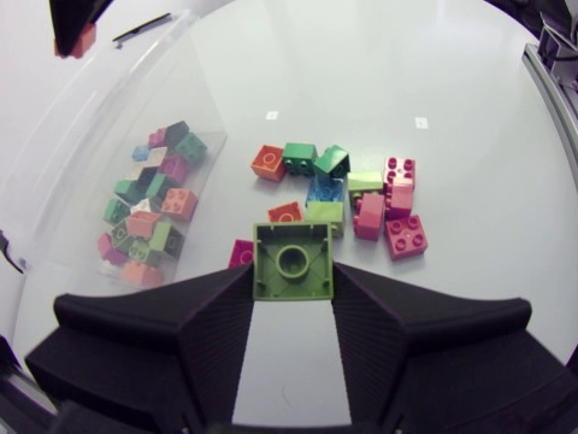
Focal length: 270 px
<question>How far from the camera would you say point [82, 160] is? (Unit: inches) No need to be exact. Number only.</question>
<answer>5</answer>
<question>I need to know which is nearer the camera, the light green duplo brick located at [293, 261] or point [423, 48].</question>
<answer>light green duplo brick located at [293, 261]</answer>
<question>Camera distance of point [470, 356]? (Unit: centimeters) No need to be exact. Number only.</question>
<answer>4</answer>
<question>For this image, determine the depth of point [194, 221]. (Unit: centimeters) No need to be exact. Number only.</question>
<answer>30</answer>
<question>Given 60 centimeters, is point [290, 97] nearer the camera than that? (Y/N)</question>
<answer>Y</answer>
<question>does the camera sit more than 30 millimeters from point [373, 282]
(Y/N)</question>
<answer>Y</answer>
